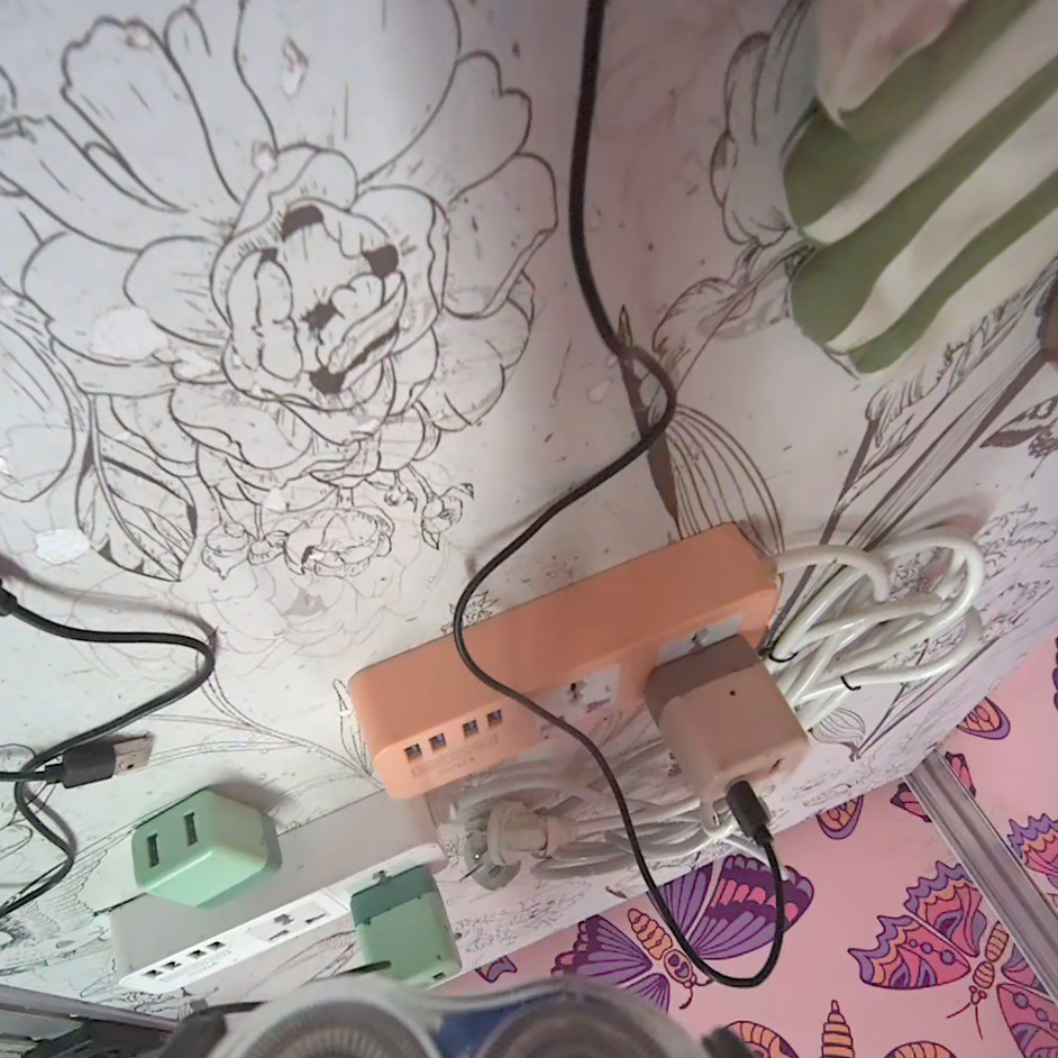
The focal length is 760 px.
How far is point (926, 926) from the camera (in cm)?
77.9
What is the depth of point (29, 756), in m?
0.24
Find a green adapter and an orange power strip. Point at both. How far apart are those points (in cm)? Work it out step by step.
Green adapter: at (201, 848), depth: about 28.6 cm
Orange power strip: at (576, 647), depth: about 26.8 cm
Offset across the image: about 15.6 cm
Depth offset = 28.6 - 26.8 = 1.8 cm
Straight-line distance = sqrt(offset across the image^2 + depth offset^2) = sqrt(15.6^2 + 1.8^2) = 15.7 cm
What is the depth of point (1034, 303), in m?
0.25
